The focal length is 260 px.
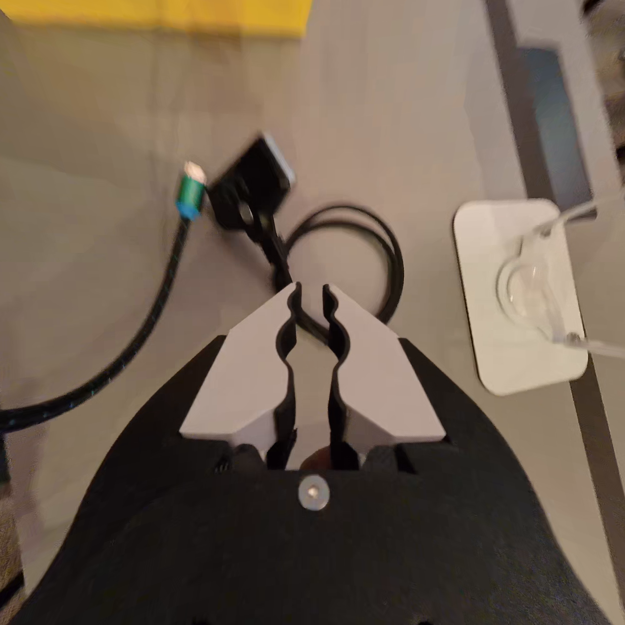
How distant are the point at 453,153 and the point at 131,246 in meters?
0.372

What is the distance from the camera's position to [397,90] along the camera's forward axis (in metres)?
0.310

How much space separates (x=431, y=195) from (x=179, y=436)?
1.133ft

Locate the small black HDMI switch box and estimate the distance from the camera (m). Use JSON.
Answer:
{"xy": [252, 191], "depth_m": 0.194}

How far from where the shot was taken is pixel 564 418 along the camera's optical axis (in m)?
0.326

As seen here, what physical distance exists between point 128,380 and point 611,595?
0.596m

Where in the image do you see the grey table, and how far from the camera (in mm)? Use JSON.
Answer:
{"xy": [372, 118], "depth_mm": 300}

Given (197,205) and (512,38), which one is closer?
(197,205)

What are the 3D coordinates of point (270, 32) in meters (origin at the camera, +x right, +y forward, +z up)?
(-0.044, 0.276, 0.295)

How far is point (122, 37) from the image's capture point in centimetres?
24.5

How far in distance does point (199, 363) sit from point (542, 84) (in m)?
0.563

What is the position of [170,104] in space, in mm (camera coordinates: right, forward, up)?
(-136, 251, 198)

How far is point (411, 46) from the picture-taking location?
12.56 inches

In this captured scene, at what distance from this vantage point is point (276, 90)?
27.6 cm

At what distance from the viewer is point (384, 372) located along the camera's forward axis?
0.081m

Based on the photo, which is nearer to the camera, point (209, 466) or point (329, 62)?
point (209, 466)

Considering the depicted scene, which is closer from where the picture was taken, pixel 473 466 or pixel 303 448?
pixel 473 466

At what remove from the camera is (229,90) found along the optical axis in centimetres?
26.5

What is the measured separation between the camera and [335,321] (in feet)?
0.341
